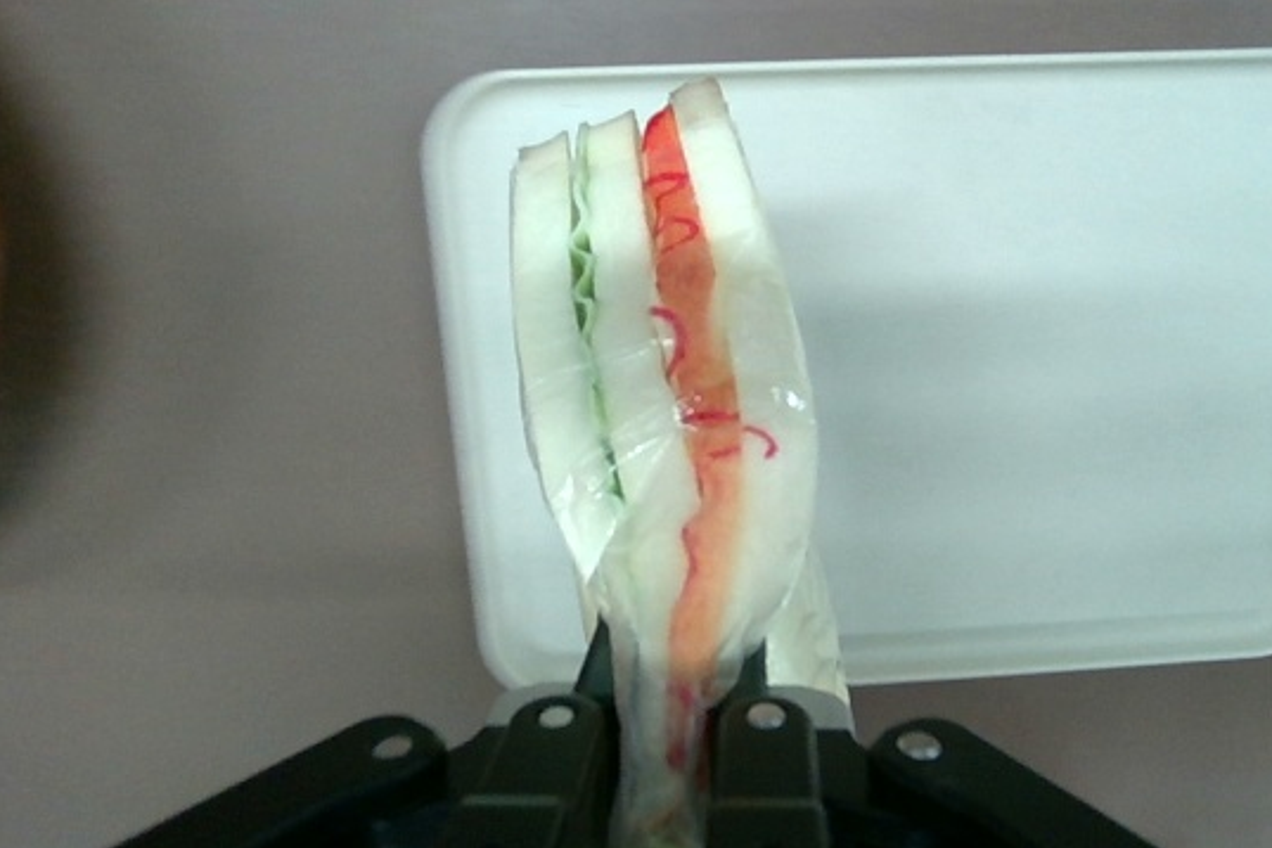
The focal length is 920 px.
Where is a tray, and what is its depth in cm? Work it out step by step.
Location: (1086, 273)
Endpoints: (905, 59), (924, 679)
Span in the image = √((924 − 905)² + (679 − 59)²) = 620 px
Actual span ≈ 27.0 cm
Depth = focal length × actual span ÷ span in the image = 920 × 27.0 ÷ 620 = 40.1 cm
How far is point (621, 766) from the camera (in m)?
0.128
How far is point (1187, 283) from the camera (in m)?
0.382
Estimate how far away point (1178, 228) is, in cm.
37.6
